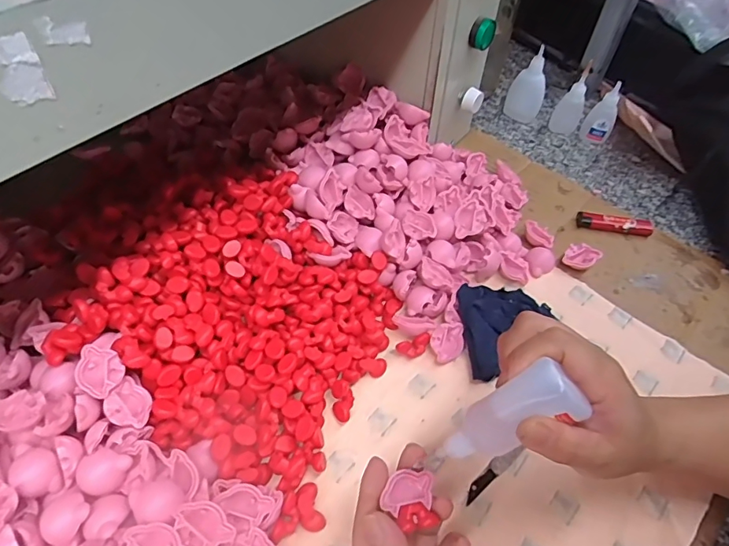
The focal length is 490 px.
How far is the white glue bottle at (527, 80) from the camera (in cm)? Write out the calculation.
Edges: (543, 45), (513, 120)
Physical span: about 10.2 cm
Apparent span = sqrt((543 - 513)^2 + (120 - 45)^2) = 81 px
Distance = focal length * physical span / apparent span = 490 * 10.2 / 81 = 61.7 cm
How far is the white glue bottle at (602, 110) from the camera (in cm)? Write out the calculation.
Edges: (621, 82), (584, 139)
Physical span: about 8.3 cm
Apparent span = sqrt((621 - 584)^2 + (139 - 82)^2) = 68 px
Distance = focal length * physical span / apparent span = 490 * 8.3 / 68 = 59.8 cm
